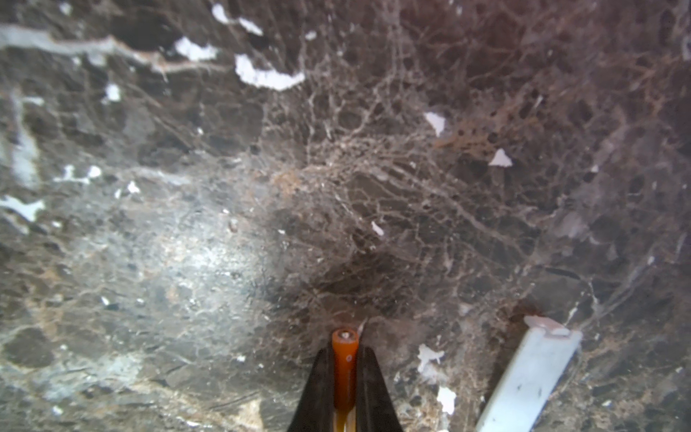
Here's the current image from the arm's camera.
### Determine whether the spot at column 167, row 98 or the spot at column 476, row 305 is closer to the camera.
The spot at column 167, row 98 is nearer the lens.

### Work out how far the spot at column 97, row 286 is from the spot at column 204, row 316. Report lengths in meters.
About 0.038 metres, straight-line.

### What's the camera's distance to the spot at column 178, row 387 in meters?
I'd say 0.099 metres.

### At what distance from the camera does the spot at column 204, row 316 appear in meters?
About 0.093 metres from the camera.

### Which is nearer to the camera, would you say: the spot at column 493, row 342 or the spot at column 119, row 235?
The closer one is the spot at column 119, row 235.

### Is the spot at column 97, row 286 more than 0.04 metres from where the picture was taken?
yes

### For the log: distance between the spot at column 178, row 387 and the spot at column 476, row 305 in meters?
Roughly 0.127 metres in a straight line.

